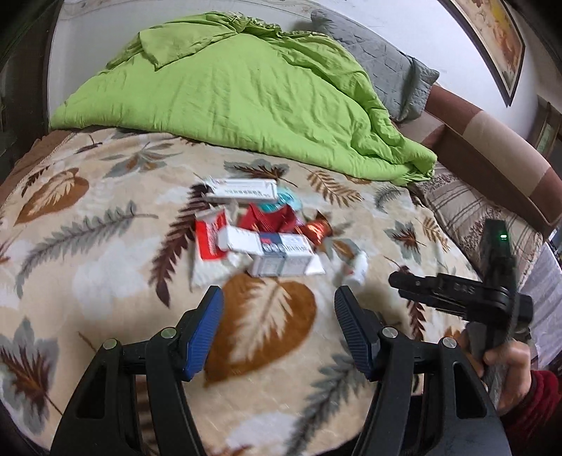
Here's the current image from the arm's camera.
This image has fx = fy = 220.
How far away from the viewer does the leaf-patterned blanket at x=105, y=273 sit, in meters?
It's 0.180 m away.
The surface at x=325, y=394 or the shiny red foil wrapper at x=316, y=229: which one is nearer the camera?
The surface at x=325, y=394 is closest.
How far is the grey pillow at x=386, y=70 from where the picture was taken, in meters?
Close to 0.649 m.
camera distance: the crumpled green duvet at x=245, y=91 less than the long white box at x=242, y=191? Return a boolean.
False
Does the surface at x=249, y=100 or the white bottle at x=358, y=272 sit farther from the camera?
It's the surface at x=249, y=100.
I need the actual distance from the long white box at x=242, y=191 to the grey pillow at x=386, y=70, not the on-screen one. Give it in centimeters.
About 88.8 cm, straight-line.
